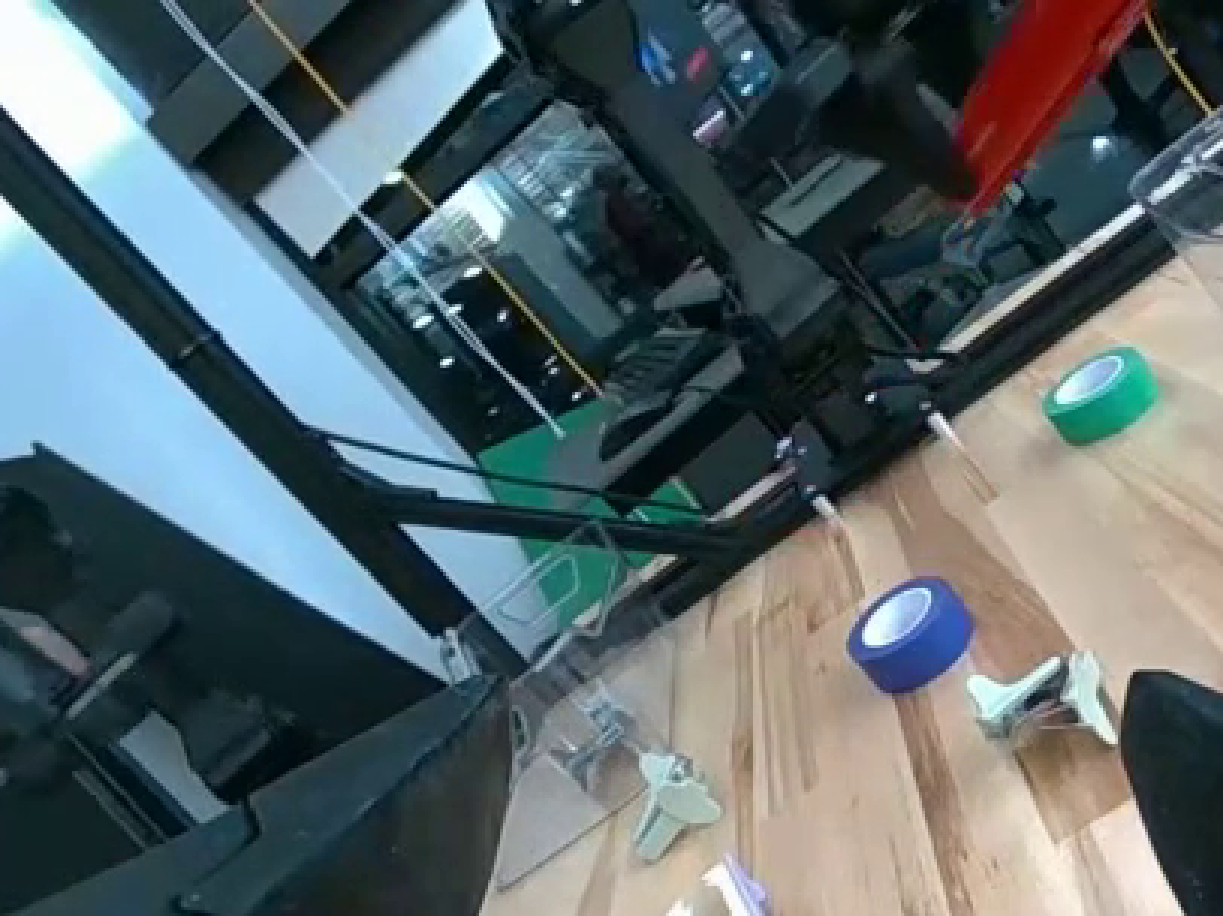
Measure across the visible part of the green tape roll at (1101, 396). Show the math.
Physical size ≈ 5.8 cm
Edges: (1053, 421), (1150, 372)
Size in the image = √((1150 − 1053)² + (421 − 372)²) = 109 px
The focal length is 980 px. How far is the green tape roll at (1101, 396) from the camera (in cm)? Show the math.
Depth = focal length × physical size / size in the image = 980 × 5.8 / 109 = 52.1 cm
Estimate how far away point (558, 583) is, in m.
0.834
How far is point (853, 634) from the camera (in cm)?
51.2
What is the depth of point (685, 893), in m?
0.475
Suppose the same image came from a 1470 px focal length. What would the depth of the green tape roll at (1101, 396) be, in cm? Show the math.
Depth = focal length × physical size / size in the image = 1470 × 5.8 / 109 = 78.2 cm
